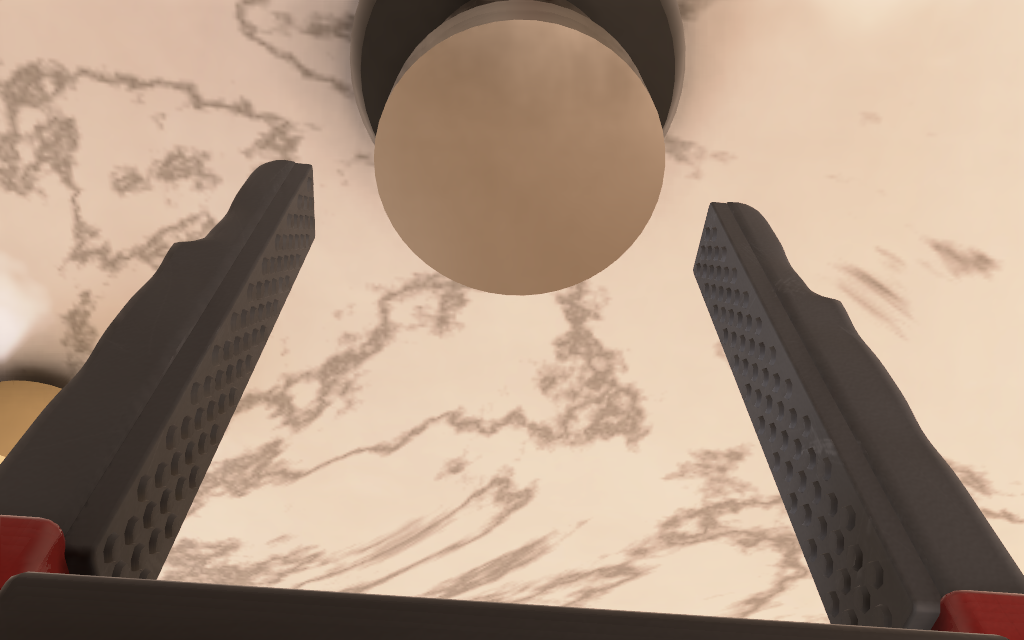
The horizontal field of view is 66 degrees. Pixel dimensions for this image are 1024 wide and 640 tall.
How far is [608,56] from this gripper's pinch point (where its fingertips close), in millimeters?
91

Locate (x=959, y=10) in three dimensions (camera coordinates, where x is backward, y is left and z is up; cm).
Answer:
(-34.8, -19.6, 13.5)

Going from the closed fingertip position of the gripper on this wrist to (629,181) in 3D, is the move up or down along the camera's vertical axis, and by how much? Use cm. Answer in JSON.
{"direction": "up", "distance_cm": 2.3}

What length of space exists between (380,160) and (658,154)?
0.087 meters

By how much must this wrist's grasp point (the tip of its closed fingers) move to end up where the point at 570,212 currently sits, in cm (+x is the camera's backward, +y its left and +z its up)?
(-9.3, -2.0, 1.4)

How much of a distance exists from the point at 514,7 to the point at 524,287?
0.090m

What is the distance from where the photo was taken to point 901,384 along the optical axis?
459 millimetres

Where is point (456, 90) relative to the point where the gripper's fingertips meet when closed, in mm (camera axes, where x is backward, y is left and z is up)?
(-71, 16, 48)

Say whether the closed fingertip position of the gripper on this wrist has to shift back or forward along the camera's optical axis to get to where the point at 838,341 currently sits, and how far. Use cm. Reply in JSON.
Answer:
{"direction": "back", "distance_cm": 4.6}

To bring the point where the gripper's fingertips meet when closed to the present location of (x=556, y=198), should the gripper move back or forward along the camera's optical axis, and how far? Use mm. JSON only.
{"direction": "forward", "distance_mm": 90}

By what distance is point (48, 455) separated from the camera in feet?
0.279

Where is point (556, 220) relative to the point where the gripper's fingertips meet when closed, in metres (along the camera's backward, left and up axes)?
(-0.095, -0.015, 0.012)

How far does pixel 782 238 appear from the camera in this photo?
0.408 metres

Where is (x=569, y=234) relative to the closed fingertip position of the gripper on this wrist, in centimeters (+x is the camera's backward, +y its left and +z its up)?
(-9.7, -2.0, 0.7)

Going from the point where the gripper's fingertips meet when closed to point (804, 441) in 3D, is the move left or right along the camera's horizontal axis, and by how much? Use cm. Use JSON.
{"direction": "right", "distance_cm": 4.1}

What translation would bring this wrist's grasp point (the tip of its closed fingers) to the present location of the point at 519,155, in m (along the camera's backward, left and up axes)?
(-0.082, -0.003, 0.030)

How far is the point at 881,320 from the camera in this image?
0.435 metres

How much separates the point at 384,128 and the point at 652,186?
8.6 centimetres

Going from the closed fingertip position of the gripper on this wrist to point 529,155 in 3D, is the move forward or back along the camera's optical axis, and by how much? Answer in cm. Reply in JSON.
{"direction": "forward", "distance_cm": 8.2}

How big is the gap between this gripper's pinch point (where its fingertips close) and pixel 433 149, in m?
0.091
